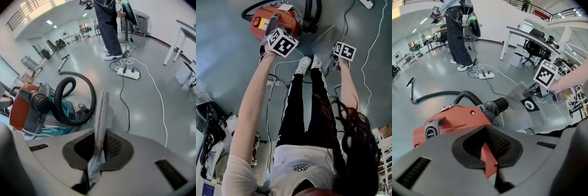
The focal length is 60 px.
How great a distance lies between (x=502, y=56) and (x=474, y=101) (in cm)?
145.2

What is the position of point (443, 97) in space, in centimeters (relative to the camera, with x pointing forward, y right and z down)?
(55.0, -53.3, -1.0)

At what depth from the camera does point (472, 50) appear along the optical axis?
1.416 metres

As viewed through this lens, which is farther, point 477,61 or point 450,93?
point 477,61

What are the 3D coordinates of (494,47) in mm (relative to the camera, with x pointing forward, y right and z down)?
(1885, 229, -2003)

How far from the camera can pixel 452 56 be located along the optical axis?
109.7cm

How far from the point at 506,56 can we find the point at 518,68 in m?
0.627

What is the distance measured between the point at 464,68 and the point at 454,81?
11.41 inches

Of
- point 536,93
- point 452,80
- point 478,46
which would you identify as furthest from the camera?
point 478,46

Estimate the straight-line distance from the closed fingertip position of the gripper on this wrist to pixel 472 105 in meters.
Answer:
0.500

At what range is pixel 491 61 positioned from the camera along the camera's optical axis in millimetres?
1137

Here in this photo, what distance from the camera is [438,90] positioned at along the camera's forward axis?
1.920 ft

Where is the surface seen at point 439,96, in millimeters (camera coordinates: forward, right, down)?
(542, -590, -15)

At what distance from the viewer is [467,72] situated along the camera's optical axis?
32.65 inches

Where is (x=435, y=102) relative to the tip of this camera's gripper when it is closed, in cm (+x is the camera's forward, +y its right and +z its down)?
(38.6, -61.2, 0.5)

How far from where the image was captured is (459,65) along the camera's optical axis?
35.90 inches

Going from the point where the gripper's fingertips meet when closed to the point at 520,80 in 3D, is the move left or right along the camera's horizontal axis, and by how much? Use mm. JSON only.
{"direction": "right", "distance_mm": 528}

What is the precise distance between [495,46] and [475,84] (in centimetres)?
240.2

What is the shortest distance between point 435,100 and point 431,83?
14.66 inches

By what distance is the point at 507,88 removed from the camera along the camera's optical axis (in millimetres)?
783

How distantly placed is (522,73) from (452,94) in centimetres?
132.3

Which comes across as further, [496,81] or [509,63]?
[509,63]

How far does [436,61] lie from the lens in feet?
3.136

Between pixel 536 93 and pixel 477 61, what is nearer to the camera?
pixel 536 93

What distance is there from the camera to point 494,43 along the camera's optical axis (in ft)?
7.922

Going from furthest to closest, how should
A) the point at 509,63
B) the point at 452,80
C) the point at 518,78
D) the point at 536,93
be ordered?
the point at 509,63 → the point at 518,78 → the point at 452,80 → the point at 536,93

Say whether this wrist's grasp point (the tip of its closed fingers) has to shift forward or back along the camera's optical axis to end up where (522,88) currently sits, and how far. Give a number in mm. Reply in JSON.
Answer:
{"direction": "forward", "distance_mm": 185}
